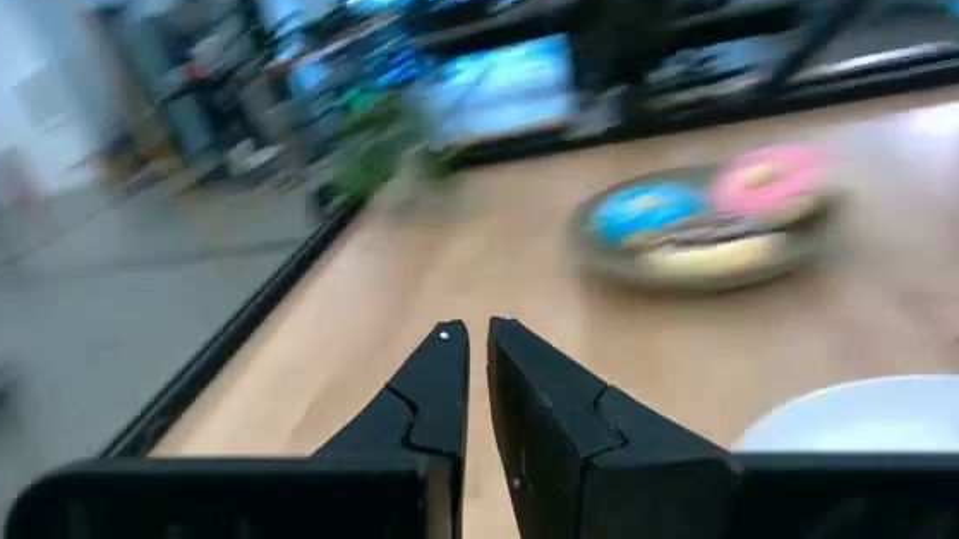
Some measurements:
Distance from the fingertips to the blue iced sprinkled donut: 38cm.
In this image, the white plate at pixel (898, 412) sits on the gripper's right.
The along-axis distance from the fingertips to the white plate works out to 11cm.
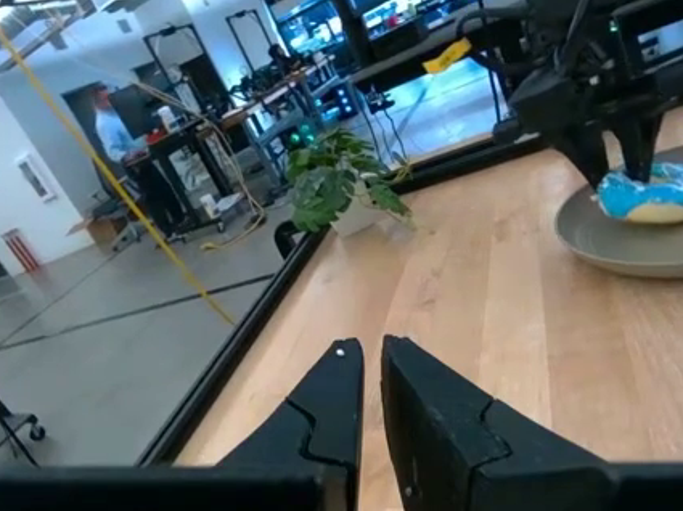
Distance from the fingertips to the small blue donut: 39cm.
